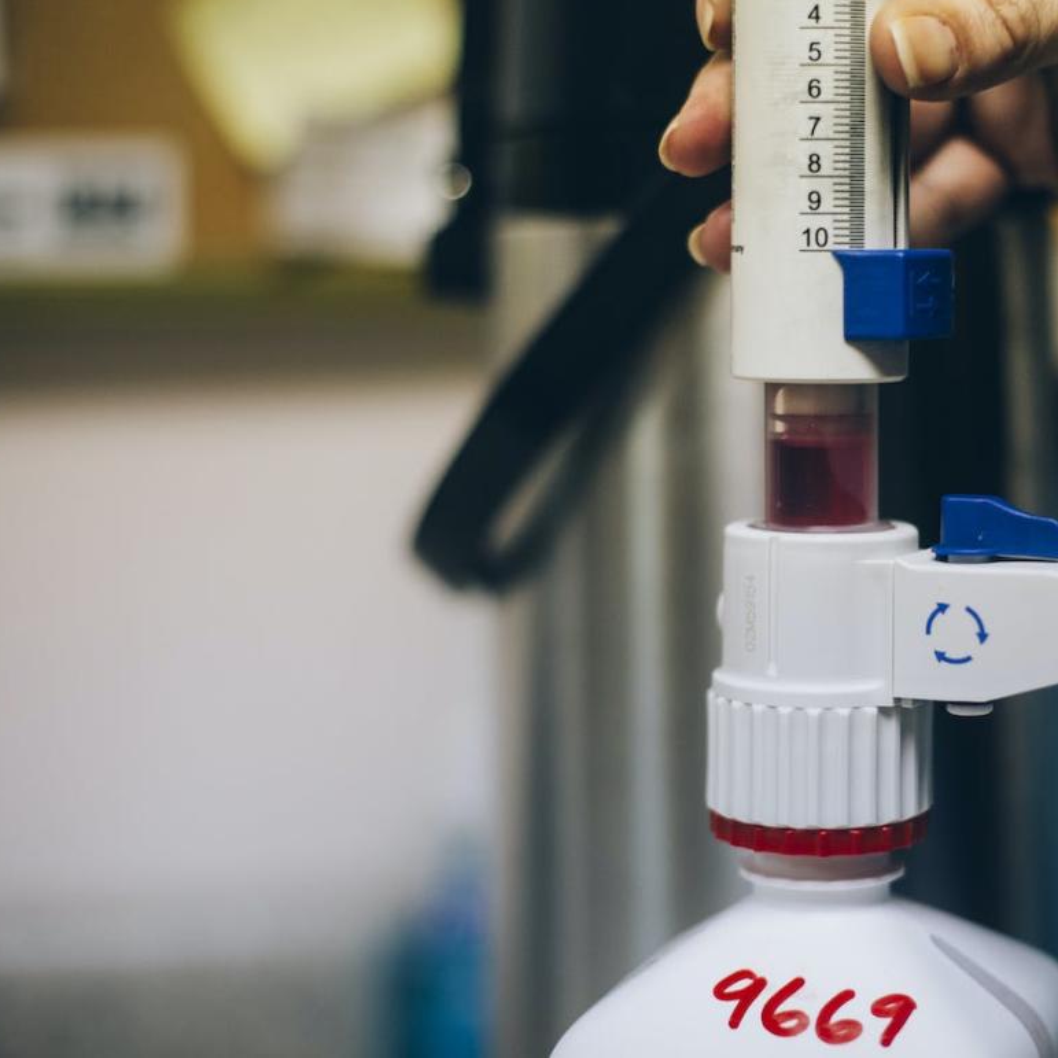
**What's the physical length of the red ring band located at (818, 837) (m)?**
0.046

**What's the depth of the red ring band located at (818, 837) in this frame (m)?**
0.516

